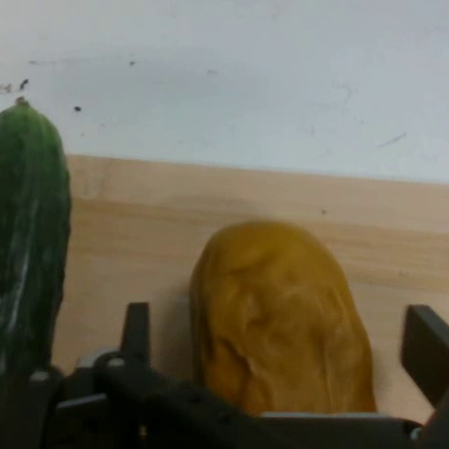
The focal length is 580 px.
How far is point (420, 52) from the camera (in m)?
0.280
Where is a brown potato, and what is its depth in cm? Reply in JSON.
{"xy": [282, 342], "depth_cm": 16.8}
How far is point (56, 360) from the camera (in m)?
0.224
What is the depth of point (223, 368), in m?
0.169
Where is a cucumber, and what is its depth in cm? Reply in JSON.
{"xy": [4, 276], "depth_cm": 19.2}
